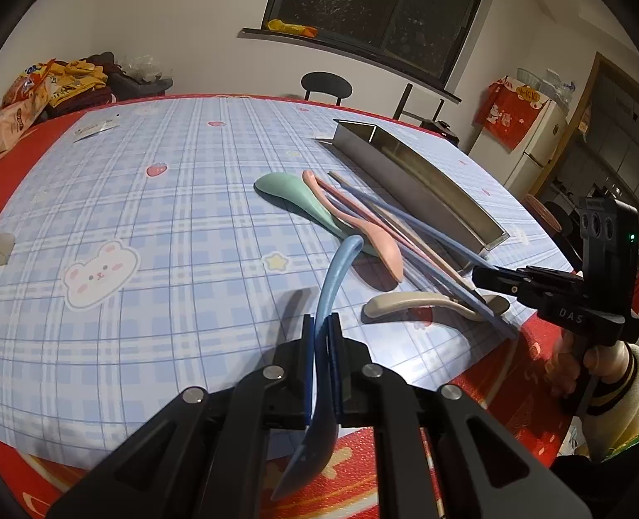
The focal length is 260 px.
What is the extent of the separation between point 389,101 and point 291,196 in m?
1.553

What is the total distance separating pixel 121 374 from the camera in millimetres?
99

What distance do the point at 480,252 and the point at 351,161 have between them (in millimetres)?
218

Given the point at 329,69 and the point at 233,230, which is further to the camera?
the point at 329,69

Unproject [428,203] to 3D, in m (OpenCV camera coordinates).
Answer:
(0.121, -0.062, 0.263)

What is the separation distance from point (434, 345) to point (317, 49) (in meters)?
1.402

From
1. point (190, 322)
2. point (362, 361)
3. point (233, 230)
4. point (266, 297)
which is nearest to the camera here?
point (362, 361)

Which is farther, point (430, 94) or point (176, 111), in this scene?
point (430, 94)

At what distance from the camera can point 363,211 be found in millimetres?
252

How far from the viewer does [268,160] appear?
0.943 ft

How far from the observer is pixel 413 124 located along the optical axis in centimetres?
154.1

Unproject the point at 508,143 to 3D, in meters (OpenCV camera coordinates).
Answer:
(1.403, -0.859, 1.363)

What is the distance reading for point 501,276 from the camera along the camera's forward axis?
0.567 feet

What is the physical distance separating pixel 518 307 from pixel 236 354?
0.306 meters

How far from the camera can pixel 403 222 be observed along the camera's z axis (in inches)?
10.71

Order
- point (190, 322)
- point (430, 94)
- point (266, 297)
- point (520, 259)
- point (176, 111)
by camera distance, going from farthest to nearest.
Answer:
point (430, 94) → point (176, 111) → point (520, 259) → point (266, 297) → point (190, 322)

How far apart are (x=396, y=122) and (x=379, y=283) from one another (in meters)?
0.672

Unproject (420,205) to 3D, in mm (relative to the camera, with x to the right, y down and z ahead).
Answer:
(117, -63, 274)

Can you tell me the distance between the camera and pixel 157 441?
45 mm

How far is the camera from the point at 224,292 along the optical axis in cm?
15.6

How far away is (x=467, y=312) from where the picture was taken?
189mm

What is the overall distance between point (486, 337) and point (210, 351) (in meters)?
0.222
